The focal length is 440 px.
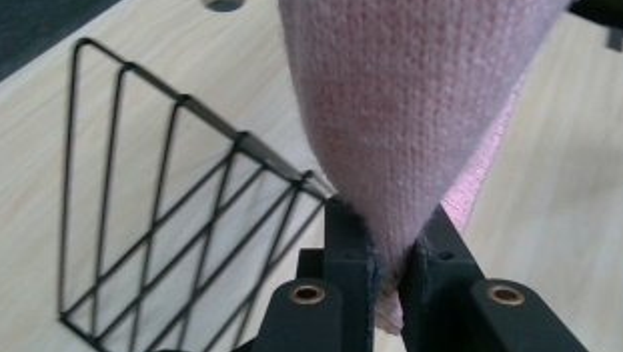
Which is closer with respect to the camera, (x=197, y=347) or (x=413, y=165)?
(x=413, y=165)

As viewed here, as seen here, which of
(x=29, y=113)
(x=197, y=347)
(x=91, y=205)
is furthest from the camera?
(x=29, y=113)

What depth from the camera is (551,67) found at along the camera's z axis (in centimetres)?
49.5

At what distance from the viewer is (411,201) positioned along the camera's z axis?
0.081 m

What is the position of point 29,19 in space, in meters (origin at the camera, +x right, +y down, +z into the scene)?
(-0.973, -0.541, 1.594)

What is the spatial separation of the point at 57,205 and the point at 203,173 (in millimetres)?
116

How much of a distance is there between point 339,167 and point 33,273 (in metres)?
0.332

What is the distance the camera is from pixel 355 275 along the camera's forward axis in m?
0.079

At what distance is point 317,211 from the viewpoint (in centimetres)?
36.9

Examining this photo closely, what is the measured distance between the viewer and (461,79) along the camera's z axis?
64 mm

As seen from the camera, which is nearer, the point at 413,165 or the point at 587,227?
the point at 413,165

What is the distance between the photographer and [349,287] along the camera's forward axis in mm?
79

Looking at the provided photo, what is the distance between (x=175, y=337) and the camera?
308 mm

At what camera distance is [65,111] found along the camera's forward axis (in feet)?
1.358

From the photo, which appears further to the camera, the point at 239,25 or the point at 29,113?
the point at 239,25

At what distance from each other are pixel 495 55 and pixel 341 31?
2.3 centimetres

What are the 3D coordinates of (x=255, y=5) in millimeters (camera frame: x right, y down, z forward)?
(-64, -198, 520)

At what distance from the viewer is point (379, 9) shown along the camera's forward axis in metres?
0.062

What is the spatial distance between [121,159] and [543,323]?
0.386 m

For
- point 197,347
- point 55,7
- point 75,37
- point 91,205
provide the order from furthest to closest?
point 55,7
point 75,37
point 91,205
point 197,347

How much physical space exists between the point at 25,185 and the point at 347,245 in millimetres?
373

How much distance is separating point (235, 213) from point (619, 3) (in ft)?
4.474

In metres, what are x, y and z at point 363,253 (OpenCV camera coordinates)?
(0.010, 0.015, 0.081)
